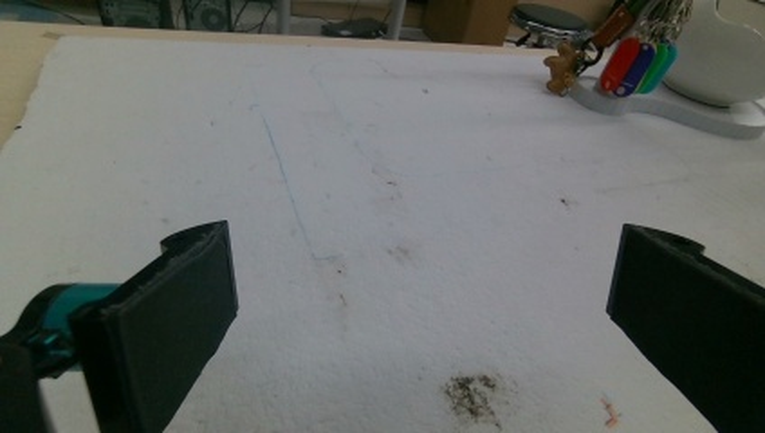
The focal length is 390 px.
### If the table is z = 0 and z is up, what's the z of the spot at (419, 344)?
approximately 0.0 centimeters

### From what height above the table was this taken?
approximately 14.4 centimeters

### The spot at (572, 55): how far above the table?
approximately 3.6 centimeters

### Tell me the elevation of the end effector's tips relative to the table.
approximately 6.4 centimeters

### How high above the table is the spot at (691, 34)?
approximately 7.1 centimeters

